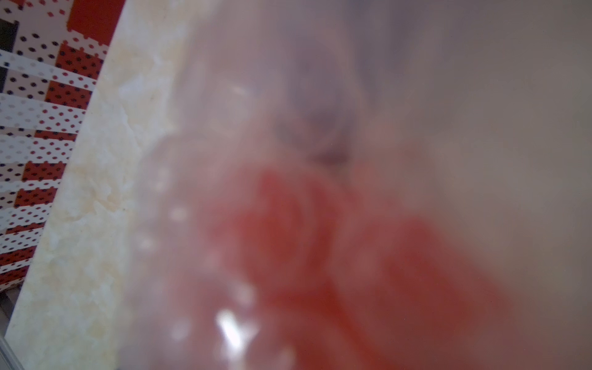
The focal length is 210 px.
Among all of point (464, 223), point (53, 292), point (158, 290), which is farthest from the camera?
point (53, 292)

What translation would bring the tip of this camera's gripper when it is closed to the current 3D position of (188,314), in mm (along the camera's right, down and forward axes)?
(-74, 32, 44)

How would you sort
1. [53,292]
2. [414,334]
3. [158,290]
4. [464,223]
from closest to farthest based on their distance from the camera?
[414,334] < [464,223] < [158,290] < [53,292]

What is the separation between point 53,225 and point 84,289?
5.8 centimetres

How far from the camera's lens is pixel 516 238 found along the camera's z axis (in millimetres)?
86

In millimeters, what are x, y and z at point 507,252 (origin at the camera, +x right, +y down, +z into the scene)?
(88, 28, 87)

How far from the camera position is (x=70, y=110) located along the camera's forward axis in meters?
0.16

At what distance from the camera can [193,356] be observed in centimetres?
8.0

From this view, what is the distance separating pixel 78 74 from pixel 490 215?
281 millimetres

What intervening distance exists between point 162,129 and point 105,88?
0.201 feet

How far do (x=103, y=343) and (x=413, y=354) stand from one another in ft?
0.75

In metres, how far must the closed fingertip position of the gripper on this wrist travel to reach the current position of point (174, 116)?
0.13

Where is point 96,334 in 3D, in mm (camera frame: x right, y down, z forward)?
(-165, 116, 168)

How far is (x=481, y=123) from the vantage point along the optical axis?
0.284 feet

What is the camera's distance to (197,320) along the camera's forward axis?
0.251 ft

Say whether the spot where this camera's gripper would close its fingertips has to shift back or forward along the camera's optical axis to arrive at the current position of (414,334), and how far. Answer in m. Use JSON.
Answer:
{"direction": "back", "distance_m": 0.026}

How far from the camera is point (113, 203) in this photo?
15.4 centimetres

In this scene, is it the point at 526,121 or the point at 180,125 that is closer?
the point at 526,121

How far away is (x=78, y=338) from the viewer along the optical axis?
0.575ft

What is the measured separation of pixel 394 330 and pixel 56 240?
0.26 meters

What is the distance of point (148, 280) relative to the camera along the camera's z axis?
5.84 inches

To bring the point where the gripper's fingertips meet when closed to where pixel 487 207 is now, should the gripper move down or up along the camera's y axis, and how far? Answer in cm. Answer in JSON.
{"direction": "up", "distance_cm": 4.1}

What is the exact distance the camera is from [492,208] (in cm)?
8.8

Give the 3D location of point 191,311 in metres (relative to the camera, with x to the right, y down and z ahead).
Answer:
(-0.072, 0.080, 0.138)

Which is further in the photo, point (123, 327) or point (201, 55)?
point (123, 327)

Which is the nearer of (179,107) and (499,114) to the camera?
(499,114)

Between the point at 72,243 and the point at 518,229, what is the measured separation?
0.955ft
